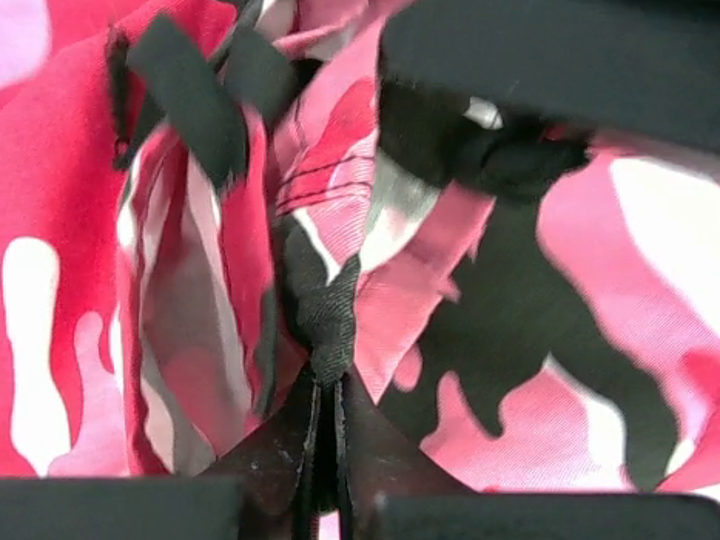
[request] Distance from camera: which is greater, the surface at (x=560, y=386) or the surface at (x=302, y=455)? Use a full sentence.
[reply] In terms of distance to the camera, between the surface at (x=560, y=386) and the surface at (x=302, y=455) the larger belongs to the surface at (x=560, y=386).
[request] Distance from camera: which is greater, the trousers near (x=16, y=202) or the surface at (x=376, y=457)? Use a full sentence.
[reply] In terms of distance to the camera, between the trousers near (x=16, y=202) and the surface at (x=376, y=457) the larger belongs to the trousers near (x=16, y=202).
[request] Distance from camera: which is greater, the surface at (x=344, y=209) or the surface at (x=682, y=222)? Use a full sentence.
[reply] In terms of distance to the camera, between the surface at (x=344, y=209) and the surface at (x=682, y=222) the larger belongs to the surface at (x=682, y=222).
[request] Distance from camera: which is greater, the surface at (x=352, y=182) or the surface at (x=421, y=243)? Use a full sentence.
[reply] In terms of distance to the camera, between the surface at (x=352, y=182) and the surface at (x=421, y=243) the larger belongs to the surface at (x=421, y=243).
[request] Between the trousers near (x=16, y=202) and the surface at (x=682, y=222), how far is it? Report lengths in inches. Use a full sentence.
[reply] A string stretched from the surface at (x=682, y=222) to the trousers near (x=16, y=202) would measure 9.0 in.
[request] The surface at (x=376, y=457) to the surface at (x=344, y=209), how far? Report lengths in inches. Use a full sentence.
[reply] The direct distance between the surface at (x=376, y=457) and the surface at (x=344, y=209) works out to 2.1 in.
